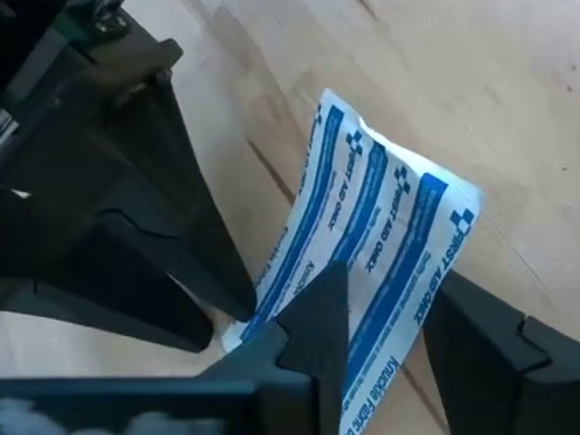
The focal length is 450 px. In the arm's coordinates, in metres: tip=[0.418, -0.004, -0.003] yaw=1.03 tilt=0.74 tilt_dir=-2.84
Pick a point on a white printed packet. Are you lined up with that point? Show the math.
White printed packet: pixel (385, 209)
Spot straight below the gripper: (395, 285)
Offset right in the image ~ 0.002 m
Offset up in the image ~ 0.018 m
Image right, in the arm's axes = (cos(yaw), sin(yaw)) = (cos(1.03), sin(1.03)) = (0.515, 0.857)
Image up, in the arm's axes = (-sin(yaw), cos(yaw)) = (-0.857, 0.515)
Move = offset right * image right + offset up * image up = 0.002 * (0.515, 0.857) + 0.018 * (-0.857, 0.515) = (-0.014, 0.011) m
Target = tip + move = (0.418, -0.004) + (-0.014, 0.011) = (0.404, 0.007) m
Distance to move = sqrt((-0.014)**2 + 0.011**2) = 0.018 m
Lined up (within 0.02 m)? 0.018 < 0.02, so yes
